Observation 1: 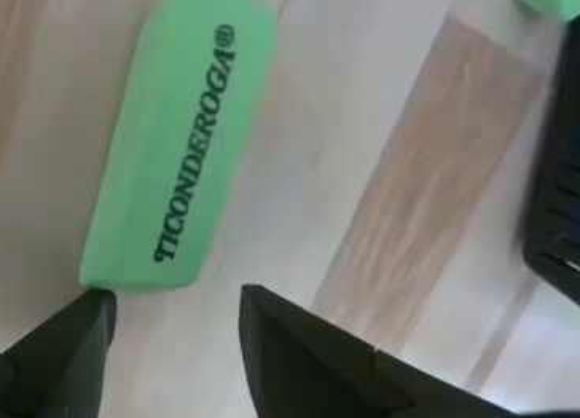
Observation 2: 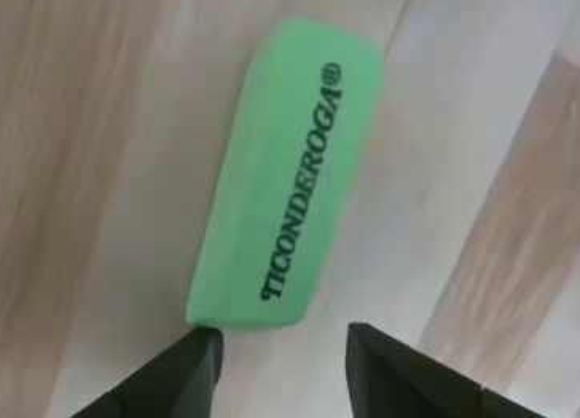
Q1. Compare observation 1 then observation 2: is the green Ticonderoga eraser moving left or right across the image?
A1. right

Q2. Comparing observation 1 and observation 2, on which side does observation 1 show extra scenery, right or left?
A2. right

